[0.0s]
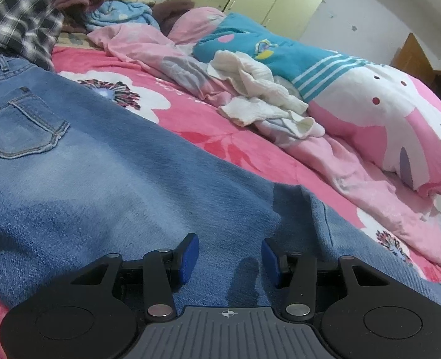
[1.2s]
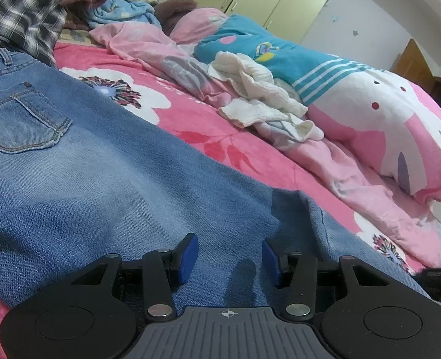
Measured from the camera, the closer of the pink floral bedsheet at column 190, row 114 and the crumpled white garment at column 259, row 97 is the pink floral bedsheet.
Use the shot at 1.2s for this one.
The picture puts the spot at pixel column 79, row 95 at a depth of 20.7 cm.
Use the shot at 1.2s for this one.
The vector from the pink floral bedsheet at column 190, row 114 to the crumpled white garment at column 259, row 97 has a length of 20.3 cm.
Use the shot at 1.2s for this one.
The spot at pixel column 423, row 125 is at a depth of 45.8 cm.
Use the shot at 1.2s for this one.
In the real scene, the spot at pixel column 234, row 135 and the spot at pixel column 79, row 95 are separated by 29.5 cm, point to point.
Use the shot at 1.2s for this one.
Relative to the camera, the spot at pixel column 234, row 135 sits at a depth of 44.3 cm.
